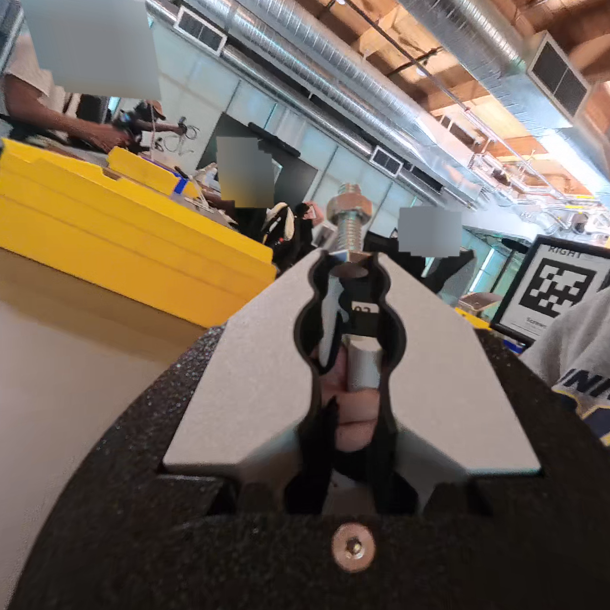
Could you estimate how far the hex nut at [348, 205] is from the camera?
13.5 cm
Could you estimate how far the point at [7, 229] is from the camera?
40.4 cm
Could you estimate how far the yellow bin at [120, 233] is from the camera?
40.7 cm
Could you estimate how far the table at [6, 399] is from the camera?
22.3 cm
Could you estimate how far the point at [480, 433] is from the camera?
6.6 cm
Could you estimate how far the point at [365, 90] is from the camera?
468.3 cm
